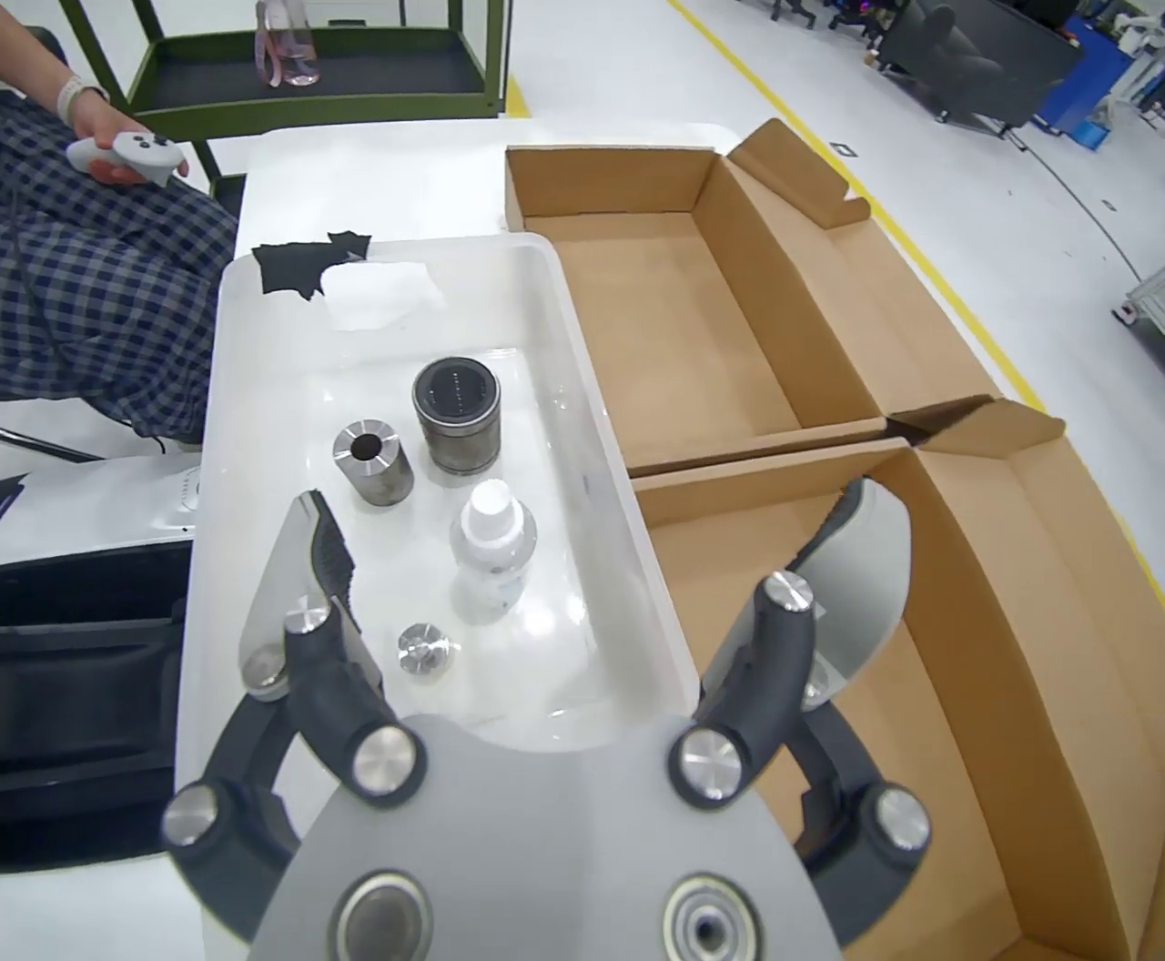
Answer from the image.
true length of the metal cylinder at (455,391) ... 3.1in
